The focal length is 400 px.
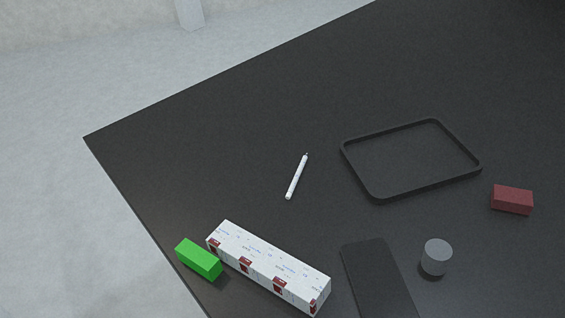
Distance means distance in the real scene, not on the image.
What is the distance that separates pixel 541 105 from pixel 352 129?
40.6cm

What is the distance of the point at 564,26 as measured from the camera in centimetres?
109.0

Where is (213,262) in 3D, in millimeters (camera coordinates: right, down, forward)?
(-104, 156, 610)

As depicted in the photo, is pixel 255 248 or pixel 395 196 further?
pixel 395 196

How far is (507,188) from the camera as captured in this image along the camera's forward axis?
673 mm

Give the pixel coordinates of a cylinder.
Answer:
[436, 257]

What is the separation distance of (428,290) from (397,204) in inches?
6.37

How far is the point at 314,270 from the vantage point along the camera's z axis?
0.577m

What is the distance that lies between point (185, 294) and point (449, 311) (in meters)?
1.296

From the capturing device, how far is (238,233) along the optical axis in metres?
0.636

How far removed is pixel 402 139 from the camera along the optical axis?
0.814 m

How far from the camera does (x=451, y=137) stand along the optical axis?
0.800m

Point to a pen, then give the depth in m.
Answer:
(296, 177), 0.755 m

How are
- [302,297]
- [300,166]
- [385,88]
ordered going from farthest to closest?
[385,88] > [300,166] > [302,297]

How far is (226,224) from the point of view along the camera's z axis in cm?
65.2

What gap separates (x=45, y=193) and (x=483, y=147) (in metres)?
2.145

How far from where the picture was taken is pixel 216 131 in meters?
0.893

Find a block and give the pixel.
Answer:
(198, 259)

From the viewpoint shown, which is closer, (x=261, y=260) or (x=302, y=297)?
(x=302, y=297)

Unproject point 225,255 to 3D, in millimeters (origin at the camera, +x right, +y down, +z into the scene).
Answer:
(-88, 149, 624)
